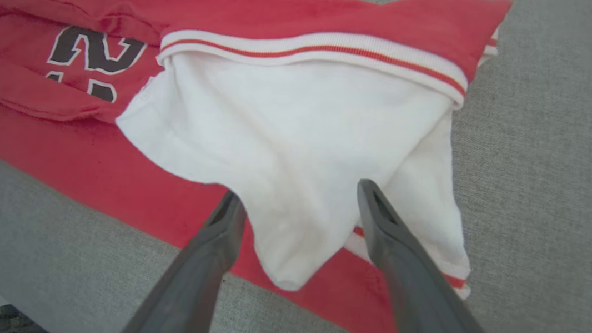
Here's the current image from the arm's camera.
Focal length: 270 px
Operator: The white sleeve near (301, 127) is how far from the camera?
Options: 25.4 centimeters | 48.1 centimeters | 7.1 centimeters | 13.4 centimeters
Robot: 13.4 centimeters
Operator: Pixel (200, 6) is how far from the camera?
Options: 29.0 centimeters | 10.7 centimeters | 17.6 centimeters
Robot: 17.6 centimeters
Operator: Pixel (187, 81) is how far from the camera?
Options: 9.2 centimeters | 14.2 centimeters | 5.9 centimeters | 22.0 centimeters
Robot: 14.2 centimeters
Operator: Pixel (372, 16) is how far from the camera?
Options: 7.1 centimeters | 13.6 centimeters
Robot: 13.6 centimeters
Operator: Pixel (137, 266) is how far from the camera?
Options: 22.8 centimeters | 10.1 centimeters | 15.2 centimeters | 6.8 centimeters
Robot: 15.2 centimeters
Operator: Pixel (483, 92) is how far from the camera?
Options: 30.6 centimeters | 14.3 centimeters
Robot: 14.3 centimeters
